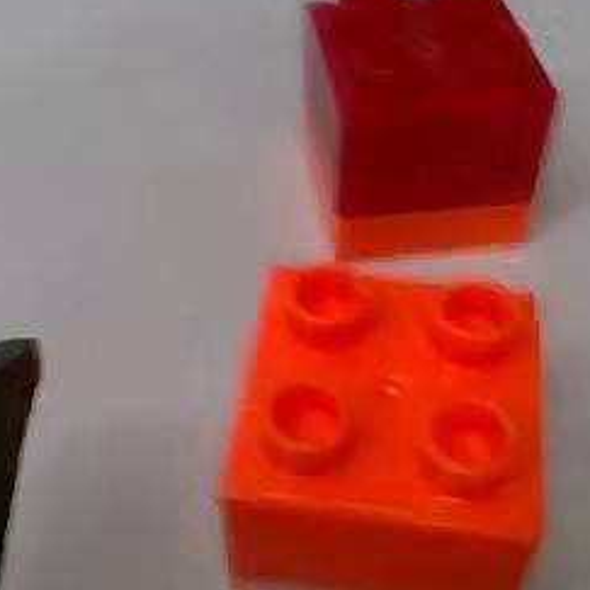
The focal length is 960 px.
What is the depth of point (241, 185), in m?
0.161
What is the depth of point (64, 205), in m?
0.157
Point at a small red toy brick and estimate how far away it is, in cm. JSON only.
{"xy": [384, 469], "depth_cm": 9.8}
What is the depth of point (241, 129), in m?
0.170
